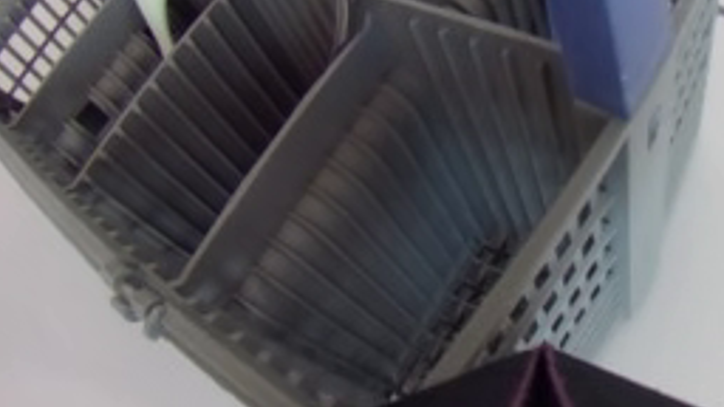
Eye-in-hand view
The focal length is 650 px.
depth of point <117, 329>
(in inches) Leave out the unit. 10.7
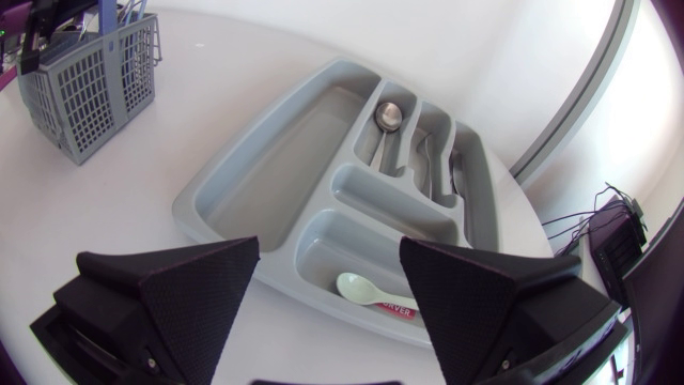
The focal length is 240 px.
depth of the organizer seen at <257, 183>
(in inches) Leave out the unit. 8.6
